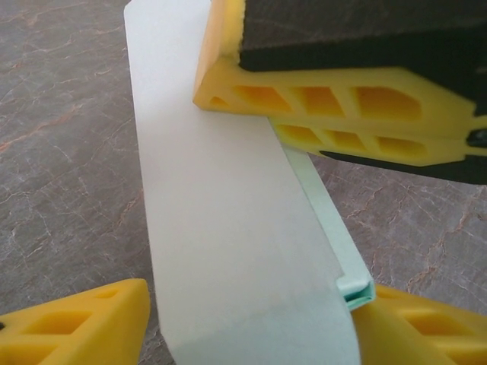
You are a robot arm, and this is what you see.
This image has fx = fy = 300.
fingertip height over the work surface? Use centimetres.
About 7.6 cm

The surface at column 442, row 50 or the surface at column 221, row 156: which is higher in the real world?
The surface at column 442, row 50

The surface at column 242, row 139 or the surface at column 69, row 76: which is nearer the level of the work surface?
The surface at column 69, row 76

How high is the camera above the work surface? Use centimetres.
About 17.1 cm

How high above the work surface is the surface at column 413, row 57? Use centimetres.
About 15.4 cm

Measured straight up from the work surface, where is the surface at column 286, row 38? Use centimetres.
About 15.0 cm

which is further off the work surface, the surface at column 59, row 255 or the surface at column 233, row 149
The surface at column 233, row 149

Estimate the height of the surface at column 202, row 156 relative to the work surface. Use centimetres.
About 11.2 cm

